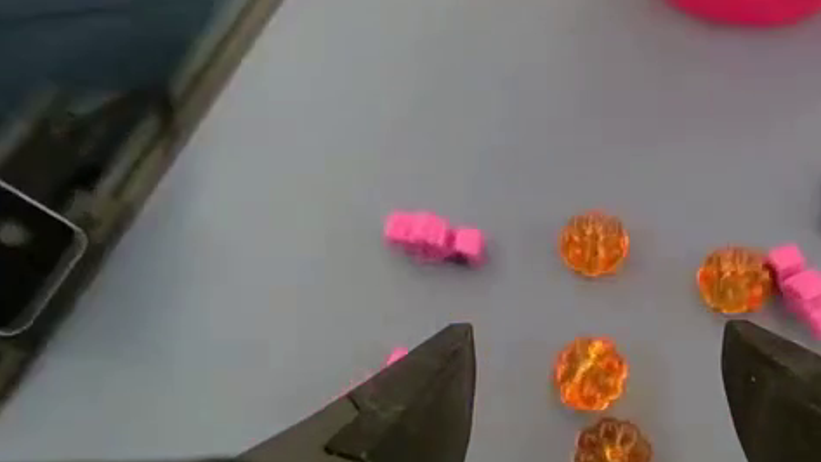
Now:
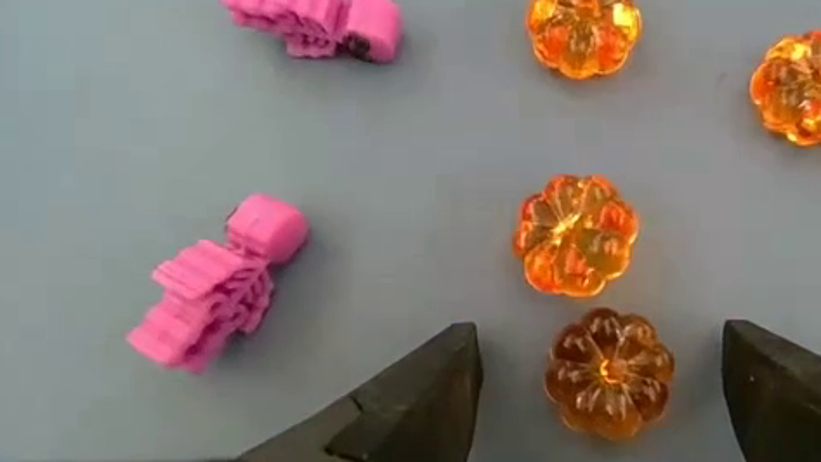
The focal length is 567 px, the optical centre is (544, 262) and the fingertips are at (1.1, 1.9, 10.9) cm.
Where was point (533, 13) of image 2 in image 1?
[563, 237]
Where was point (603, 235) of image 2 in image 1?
[606, 373]
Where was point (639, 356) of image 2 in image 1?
[630, 446]
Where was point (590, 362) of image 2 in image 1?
[600, 449]
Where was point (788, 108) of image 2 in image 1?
[718, 293]
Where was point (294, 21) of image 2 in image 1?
[424, 245]
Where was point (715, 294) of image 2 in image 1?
[677, 411]
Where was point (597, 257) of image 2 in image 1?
[603, 387]
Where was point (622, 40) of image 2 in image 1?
[617, 253]
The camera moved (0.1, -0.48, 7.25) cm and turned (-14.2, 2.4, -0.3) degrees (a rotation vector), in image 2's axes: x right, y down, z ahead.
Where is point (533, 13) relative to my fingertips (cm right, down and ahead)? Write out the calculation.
Match in image 1: (563, 237)
Lens distortion: small
Corrected for the turn = (563, 237) rotated by (14.2, -2.4, 0.3) degrees = (540, 92)
Parallax in y = 92 − 13 = 79 px
Pixels from centre = 92 − 262 = -170 px
Depth = (focal length × move down − pixels from centre × move ahead) / parallax = (567 × (-0.48) − (-170) × 7.25) / 79 = (-272.16 − (-1232.5)) / 79 = 960.34 / 79 = 12.2 cm
Right of the camera = (x − centre x) × depth / focal length = (533 − 544) × 12.2 / 567 = -0.2 cm
Down from the camera = (y − centre y) × depth / focal length = (13 − 262) × 12.2 / 567 = -5.4 cm
Offset = (right, down, depth) − fingertips = (-0.2, -5.4, 12.2) − (1.1, 1.9, 10.9) = (-1.3, -7.3, 1.3) cm
Between the fingers? no
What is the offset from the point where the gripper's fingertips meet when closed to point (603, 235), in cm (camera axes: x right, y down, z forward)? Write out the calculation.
Match in image 1: (606, 373)
Lens distortion: small
Corrected for the turn = (606, 373) rotated by (14.2, -2.4, 0.3) degrees = (581, 231)
Parallax in x = 581 − 603 = -22 px
Pixels from centre = 581 − 544 = 37 px
Depth = (focal length × move right − pixels from centre × move ahead) / parallax = (567 × 0.1 − 37 × 7.25) / (-22) = (56.7 − 268.25) / (-22) = -211.55 / (-22) = 9.6 cm
Right of the camera = (x − centre x) × depth / focal length = (603 − 544) × 9.6 / 567 = 1.0 cm
Down from the camera = (y − centre y) × depth / focal length = (235 − 262) × 9.6 / 567 = -0.5 cm
Offset = (right, down, depth) − fingertips = (1.0, -0.5, 9.6) − (1.1, 1.9, 10.9) = (-0.1, -2.4, -1.3) cm
Between the fingers? no
